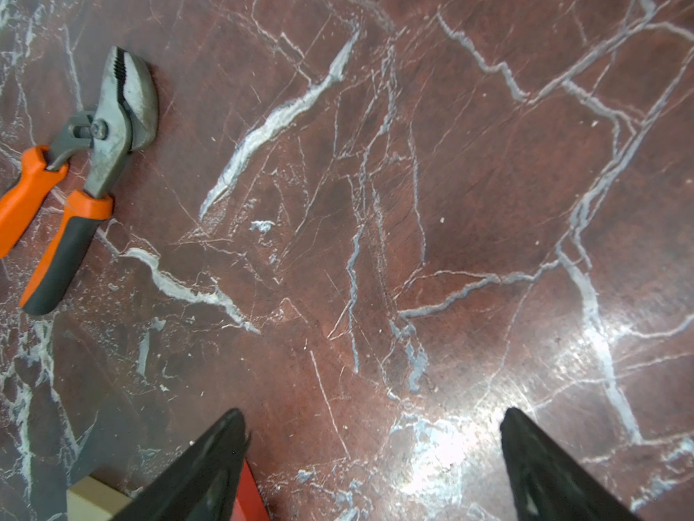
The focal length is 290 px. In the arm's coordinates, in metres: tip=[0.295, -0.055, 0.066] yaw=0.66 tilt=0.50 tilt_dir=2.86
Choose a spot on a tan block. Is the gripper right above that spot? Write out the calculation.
Tan block: at (96, 498)
Going straight down, the gripper lands at: (407, 355)
Offset right in the picture: about -0.236 m
Offset up in the picture: about -0.133 m
Picture right, in the arm's axes = (cos(yaw), sin(yaw)) = (cos(0.66), sin(0.66)) = (0.790, 0.613)
Picture up, in the arm's axes = (-sin(yaw), cos(yaw)) = (-0.613, 0.790)
Move = offset right * picture right + offset up * picture up = -0.236 * (0.790, 0.613) + (-0.133) * (-0.613, 0.790) = (-0.105, -0.250) m
New position = tip + move = (0.295, -0.055) + (-0.105, -0.250) = (0.190, -0.305) m
Length of the move = sqrt((-0.105)^2 + (-0.250)^2) = 0.271 m
Lined up (within 0.02 m)? 0.271 >= 0.02, so no
